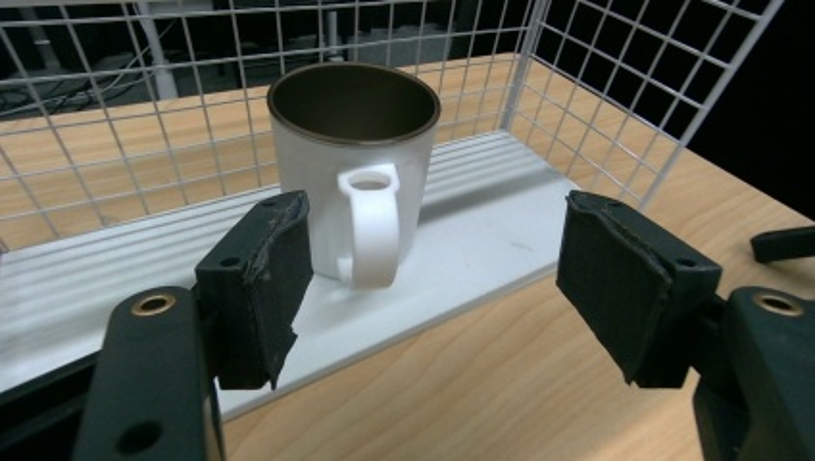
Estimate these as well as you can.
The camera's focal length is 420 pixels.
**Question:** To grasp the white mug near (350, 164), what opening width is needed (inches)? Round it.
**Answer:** about 3 in

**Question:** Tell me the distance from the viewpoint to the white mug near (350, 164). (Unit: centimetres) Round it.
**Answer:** about 19 cm

